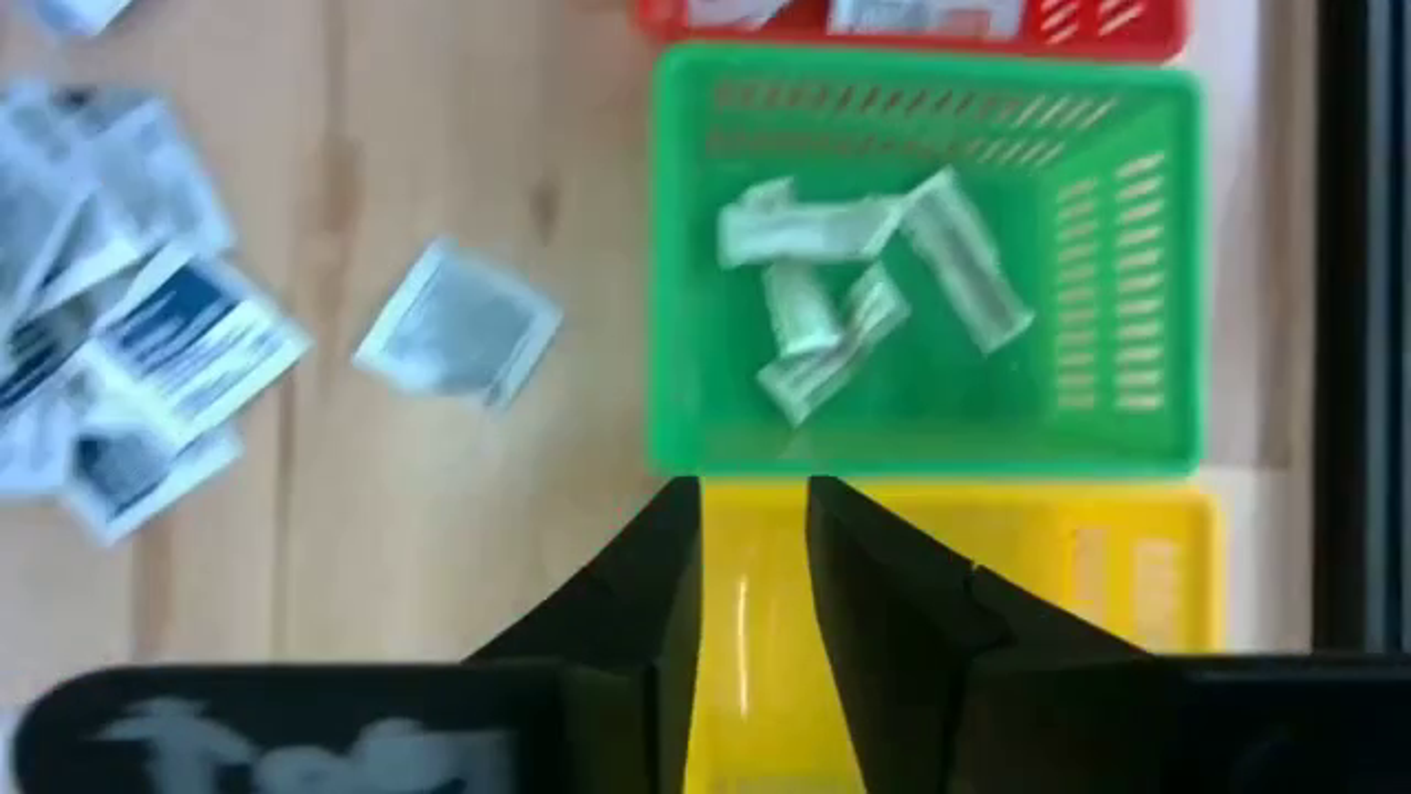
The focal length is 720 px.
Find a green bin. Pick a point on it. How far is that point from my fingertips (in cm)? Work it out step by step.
Where the fingertips would meet: pixel (771, 515), depth ≈ 10.9 cm
Green bin: pixel (927, 254), depth ≈ 24.5 cm
Forward = object depth − fingertip depth = 24.5 − 10.9 = 13.6 cm
Right of the fingertips ≈ 6.6 cm
Down from the fingertips ≈ -6.6 cm
Total distance = √(forward² + right² + down²) = √(13.6² + 6.6² + (-6.6)²) = 16.5 cm
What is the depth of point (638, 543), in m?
0.084
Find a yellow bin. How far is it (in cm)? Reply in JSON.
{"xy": [1015, 539], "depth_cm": 24.5}
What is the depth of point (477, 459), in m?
0.236
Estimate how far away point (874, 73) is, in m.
0.193
